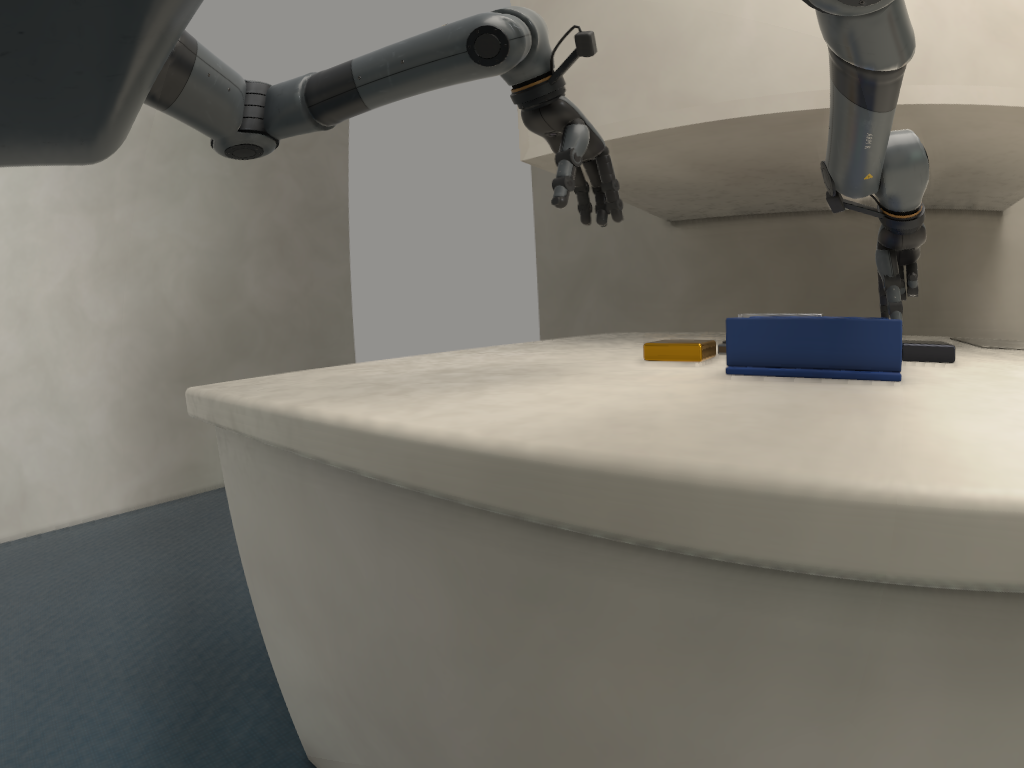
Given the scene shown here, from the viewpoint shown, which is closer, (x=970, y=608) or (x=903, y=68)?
(x=970, y=608)

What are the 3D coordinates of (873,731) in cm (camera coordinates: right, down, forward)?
(22.9, 22.0, 20.1)

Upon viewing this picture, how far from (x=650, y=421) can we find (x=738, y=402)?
0.106 meters

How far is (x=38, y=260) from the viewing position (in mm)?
1813

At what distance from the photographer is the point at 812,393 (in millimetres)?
413

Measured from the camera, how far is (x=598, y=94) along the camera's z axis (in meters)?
1.004

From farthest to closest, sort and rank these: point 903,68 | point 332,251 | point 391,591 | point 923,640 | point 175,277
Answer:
point 332,251 > point 175,277 > point 391,591 > point 903,68 > point 923,640

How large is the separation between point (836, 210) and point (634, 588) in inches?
19.67

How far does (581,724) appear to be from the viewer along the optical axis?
0.344 metres

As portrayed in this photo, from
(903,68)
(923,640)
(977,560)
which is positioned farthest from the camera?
(903,68)

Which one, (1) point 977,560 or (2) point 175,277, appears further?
(2) point 175,277

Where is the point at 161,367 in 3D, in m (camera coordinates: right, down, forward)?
(-2.125, -0.100, 2.505)

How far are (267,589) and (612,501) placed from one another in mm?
702

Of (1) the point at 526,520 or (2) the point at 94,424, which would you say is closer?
(1) the point at 526,520

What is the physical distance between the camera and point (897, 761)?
18.7cm

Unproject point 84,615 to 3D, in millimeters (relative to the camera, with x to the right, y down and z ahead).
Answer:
(-1620, 877, 1248)

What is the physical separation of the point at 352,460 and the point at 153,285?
2919 millimetres

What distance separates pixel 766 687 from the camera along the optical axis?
0.248m

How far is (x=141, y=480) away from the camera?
2398mm

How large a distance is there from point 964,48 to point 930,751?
109.9cm

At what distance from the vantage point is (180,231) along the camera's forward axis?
252.8 cm

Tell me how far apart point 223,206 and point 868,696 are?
3.563 meters

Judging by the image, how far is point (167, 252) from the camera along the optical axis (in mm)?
2476
